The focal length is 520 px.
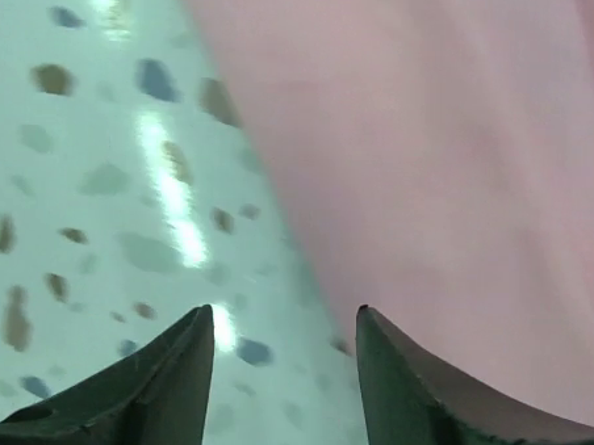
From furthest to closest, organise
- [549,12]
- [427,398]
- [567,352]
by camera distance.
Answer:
[567,352]
[549,12]
[427,398]

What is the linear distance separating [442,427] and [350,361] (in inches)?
6.15

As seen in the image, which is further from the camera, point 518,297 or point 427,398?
point 518,297

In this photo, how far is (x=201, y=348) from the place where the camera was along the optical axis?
133mm

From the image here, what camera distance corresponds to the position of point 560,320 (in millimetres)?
218

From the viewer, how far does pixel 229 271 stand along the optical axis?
0.219 meters

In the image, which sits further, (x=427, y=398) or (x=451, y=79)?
(x=451, y=79)

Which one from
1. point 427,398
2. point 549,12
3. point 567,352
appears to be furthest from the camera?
point 567,352

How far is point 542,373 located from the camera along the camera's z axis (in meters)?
0.223

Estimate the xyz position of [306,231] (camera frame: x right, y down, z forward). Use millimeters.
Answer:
(4, 4, 215)

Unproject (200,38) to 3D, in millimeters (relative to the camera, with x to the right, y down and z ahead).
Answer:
(-37, -71, 204)

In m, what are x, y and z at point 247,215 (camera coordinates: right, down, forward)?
(-0.020, -0.002, 0.215)

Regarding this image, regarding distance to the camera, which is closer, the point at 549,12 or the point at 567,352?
the point at 549,12

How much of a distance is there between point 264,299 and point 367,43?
0.111m

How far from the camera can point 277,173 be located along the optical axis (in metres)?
0.212

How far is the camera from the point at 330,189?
212mm

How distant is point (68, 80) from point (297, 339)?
0.465 feet

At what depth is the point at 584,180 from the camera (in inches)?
8.22

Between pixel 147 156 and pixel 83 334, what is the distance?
0.279 ft

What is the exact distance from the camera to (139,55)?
0.205 m

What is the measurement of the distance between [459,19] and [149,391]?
17.8 centimetres

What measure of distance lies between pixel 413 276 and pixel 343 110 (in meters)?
0.074

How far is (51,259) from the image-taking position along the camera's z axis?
0.220 meters
